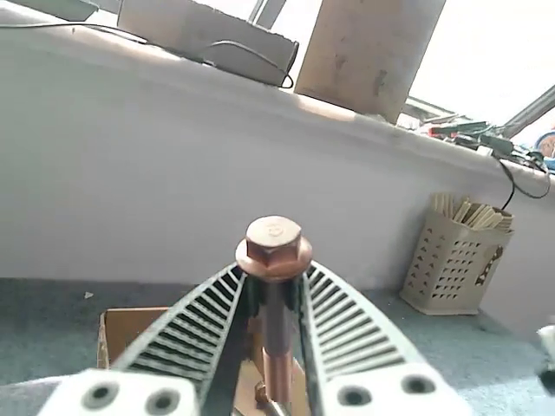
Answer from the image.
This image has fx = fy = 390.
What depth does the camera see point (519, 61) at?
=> It's roughly 41.8 inches from the lens.
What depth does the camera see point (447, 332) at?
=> It's roughly 23.5 inches from the lens.
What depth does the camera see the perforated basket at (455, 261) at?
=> It's roughly 24.1 inches from the lens.
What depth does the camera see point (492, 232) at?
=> It's roughly 24.3 inches from the lens.
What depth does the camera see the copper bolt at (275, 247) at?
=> It's roughly 4.4 inches from the lens.
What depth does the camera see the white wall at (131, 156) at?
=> It's roughly 16.8 inches from the lens.
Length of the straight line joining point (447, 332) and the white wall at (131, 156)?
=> Best guess: 20.2 inches.
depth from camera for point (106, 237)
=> Maybe 17.8 inches.
